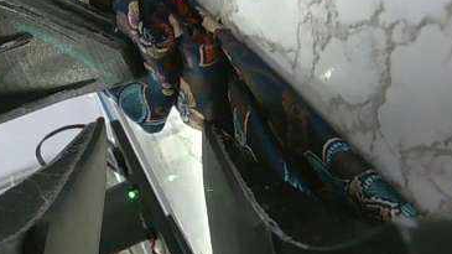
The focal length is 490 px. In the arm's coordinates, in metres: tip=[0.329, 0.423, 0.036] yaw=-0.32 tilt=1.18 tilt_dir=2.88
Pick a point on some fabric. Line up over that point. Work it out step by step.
Fabric: pixel (203, 72)
Where the gripper would land: (162, 129)
Error right in the picture ≈ 0.000 m
Error up in the picture ≈ 0.024 m
Picture right, in the arm's axes = (cos(yaw), sin(yaw)) = (cos(-0.32), sin(-0.32)) = (0.949, -0.315)
Picture up, in the arm's axes = (-sin(yaw), cos(yaw)) = (0.315, 0.949)
Move = error right · picture right + error up · picture up = 0.000 · (0.949, -0.315) + 0.024 · (0.315, 0.949) = (0.008, 0.023) m
Goal = tip + move = (0.329, 0.423) + (0.008, 0.023) = (0.337, 0.446) m
Distance to move = √(0.008² + 0.023²) = 0.024 m
Lined up before moving (within 0.02 m)? 0.024 ≥ 0.02, so no
